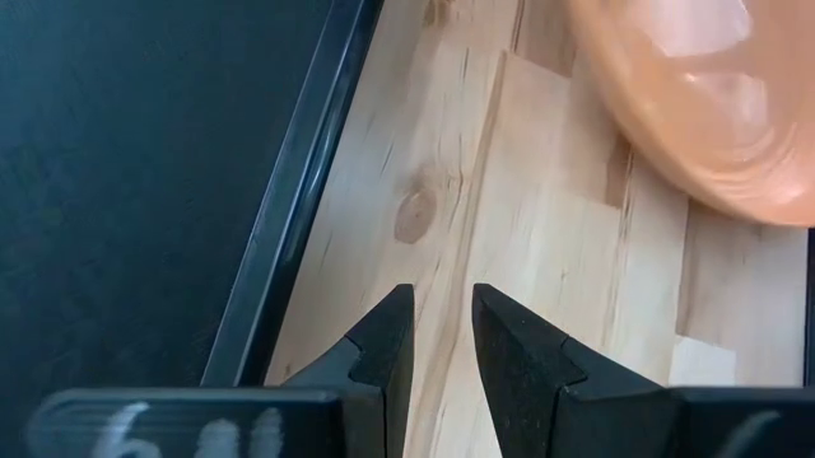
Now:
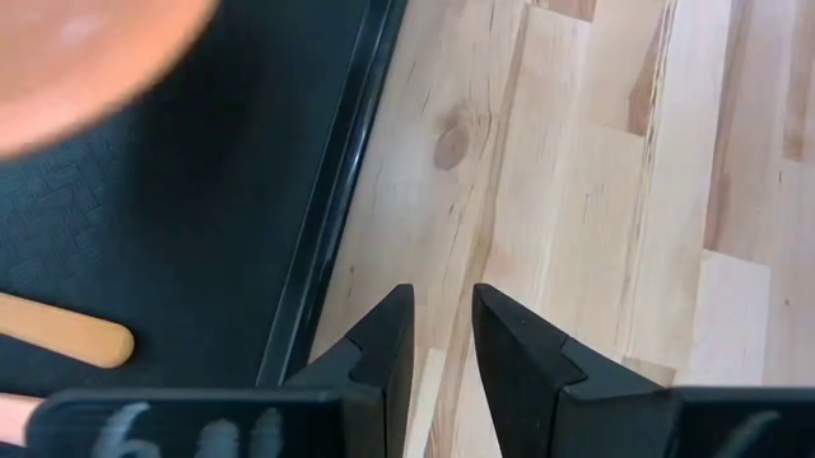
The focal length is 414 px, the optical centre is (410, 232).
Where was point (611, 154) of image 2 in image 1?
[588, 227]
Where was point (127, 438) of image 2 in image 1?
on the gripper
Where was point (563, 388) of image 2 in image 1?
on the gripper
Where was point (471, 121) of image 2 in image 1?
[440, 183]
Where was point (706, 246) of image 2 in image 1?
[677, 331]
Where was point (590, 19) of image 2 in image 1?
[568, 75]
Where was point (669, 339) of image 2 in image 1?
hidden
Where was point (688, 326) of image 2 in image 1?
hidden
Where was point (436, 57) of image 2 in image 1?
[401, 105]
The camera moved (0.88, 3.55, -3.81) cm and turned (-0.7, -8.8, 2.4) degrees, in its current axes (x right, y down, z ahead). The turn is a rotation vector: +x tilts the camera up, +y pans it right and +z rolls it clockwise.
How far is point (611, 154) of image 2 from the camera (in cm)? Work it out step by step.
Match in image 1: (588, 227)
Lens distortion: small
Without the rotation = (588, 227) rotated by (0.7, 8.8, -2.4) degrees = (669, 212)
Disparity in x = 669 - 611 = 58 px
Pixels from centre = 669 - 410 = 259 px
Depth = (focal length * move right - pixels from centre * move ahead) / disparity = (414 * 0.88 - 259 * (-3.81)) / 58 = (364.32 - (-986.79)) / 58 = 1351.11 / 58 = 23.3 cm
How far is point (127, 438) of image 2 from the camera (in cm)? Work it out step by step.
Match in image 1: it moves with the camera, so can't triangulate
Estimated depth: about 3.6 cm
